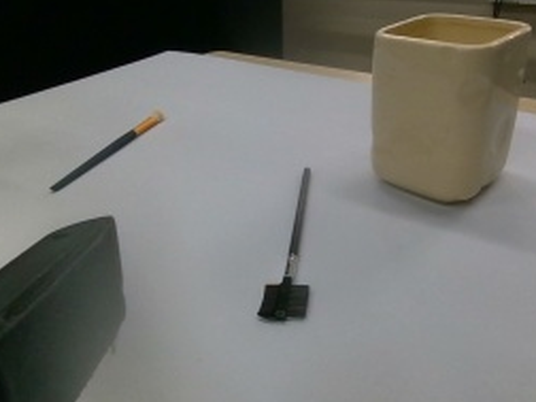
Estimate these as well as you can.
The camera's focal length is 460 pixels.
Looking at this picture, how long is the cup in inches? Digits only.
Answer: 5.3
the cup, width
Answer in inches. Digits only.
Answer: 3.8
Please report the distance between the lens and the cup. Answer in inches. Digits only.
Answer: 10.5
